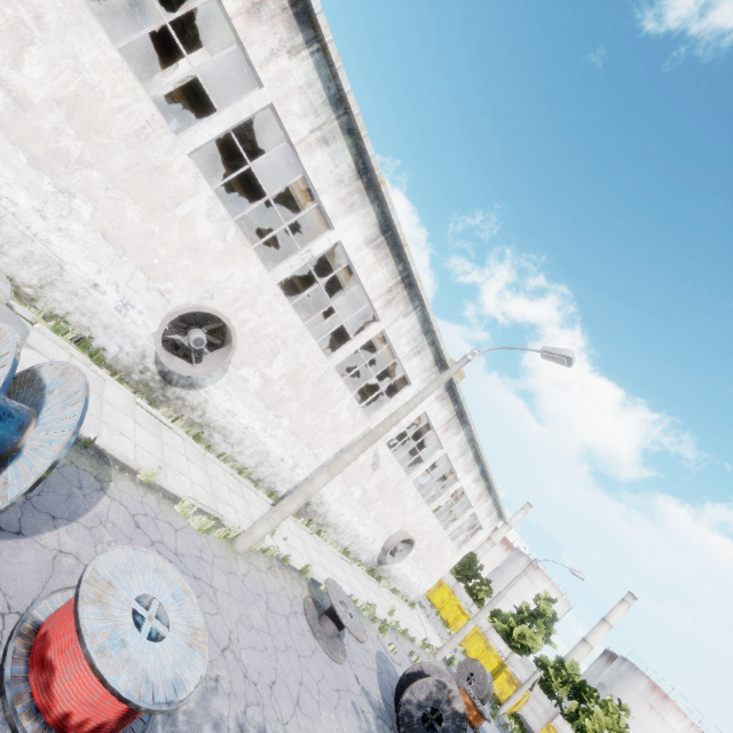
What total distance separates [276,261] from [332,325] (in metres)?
15.6

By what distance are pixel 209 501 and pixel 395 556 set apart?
1625 centimetres

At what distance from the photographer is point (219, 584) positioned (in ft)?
26.6

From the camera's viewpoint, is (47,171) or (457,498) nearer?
(47,171)

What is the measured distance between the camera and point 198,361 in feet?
38.8

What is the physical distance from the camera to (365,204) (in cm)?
1220

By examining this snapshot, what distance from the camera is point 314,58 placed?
383 inches

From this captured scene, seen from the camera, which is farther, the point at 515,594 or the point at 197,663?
the point at 515,594

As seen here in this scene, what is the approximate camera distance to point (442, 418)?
1958 centimetres

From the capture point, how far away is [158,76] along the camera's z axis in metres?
10.5

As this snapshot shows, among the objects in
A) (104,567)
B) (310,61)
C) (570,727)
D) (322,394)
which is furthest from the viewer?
(570,727)

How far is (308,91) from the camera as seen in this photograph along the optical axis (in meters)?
9.97

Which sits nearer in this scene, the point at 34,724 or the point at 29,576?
the point at 34,724

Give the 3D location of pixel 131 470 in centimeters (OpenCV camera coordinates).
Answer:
(-523, 230, 815)

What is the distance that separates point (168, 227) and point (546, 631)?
53.7 metres

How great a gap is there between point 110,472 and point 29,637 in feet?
12.3

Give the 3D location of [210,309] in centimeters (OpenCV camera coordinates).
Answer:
(-452, -164, 1059)

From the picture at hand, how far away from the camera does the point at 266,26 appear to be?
29.3 feet

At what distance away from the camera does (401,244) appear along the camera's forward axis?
13.2m

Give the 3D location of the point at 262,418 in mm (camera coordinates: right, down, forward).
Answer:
(-3933, 1977, 13906)

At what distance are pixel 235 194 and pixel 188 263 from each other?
19.1 m

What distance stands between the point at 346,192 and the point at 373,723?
1536 centimetres

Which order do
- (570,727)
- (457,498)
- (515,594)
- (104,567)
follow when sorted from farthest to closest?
(515,594)
(570,727)
(457,498)
(104,567)
